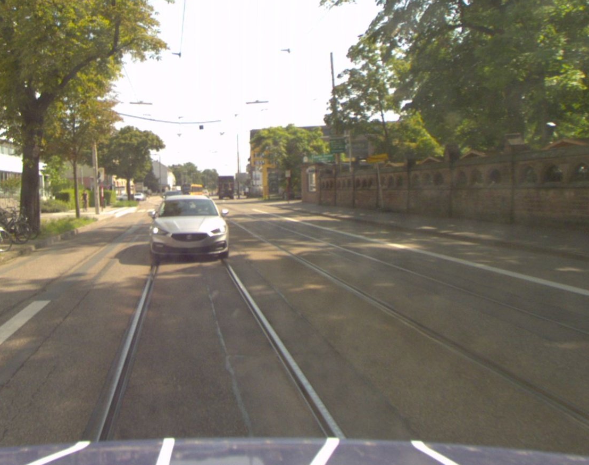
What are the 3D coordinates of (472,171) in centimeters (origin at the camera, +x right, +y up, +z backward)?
(600, 229, -1965)

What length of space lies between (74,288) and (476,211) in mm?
15169

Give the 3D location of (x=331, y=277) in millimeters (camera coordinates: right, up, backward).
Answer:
(511, -800, -9228)

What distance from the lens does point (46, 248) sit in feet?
47.6

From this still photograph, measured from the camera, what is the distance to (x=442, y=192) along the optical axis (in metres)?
21.4

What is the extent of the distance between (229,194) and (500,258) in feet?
223

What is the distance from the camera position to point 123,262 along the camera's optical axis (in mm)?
11100

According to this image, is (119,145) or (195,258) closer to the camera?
(195,258)

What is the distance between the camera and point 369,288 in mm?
8440

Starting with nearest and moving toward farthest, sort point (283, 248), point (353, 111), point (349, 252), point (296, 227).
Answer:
point (349, 252), point (283, 248), point (296, 227), point (353, 111)

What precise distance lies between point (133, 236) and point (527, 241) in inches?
474

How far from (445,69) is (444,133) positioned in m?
24.9

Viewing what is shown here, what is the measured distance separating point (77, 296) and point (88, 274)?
2226 millimetres

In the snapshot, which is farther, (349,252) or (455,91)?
(455,91)

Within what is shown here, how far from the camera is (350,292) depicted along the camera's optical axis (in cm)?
806

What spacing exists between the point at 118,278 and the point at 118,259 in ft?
8.91

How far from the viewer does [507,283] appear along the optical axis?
30.0 ft

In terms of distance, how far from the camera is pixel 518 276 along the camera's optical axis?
31.8ft

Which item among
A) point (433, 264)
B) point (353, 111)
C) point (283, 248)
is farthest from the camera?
point (353, 111)

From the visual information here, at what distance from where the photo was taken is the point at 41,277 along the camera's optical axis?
29.8 ft

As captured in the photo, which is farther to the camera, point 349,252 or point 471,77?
point 471,77

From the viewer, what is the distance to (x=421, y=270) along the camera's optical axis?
10.2 metres

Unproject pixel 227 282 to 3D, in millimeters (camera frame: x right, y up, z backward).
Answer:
(-1285, -893, -8779)
